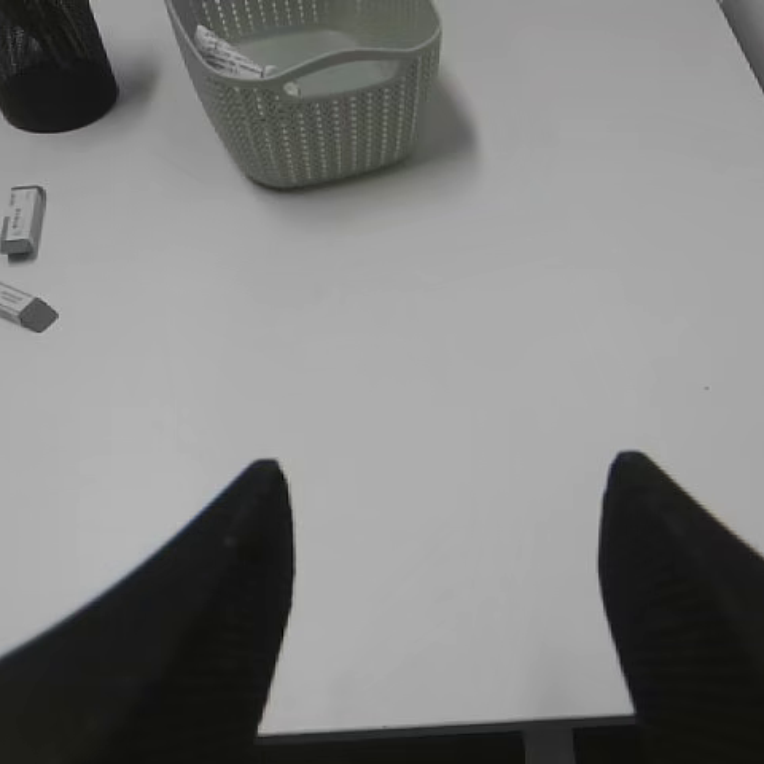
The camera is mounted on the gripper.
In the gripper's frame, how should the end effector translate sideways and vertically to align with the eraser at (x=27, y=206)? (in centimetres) It's 24.7 centimetres to the left and 4.2 centimetres down in the gripper's frame.
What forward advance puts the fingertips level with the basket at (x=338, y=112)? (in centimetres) Around 36.7 centimetres forward.
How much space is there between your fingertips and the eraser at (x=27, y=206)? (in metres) 0.448 metres, roughly.
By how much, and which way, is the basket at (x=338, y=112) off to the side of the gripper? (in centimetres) It comes to 5.9 centimetres to the left.
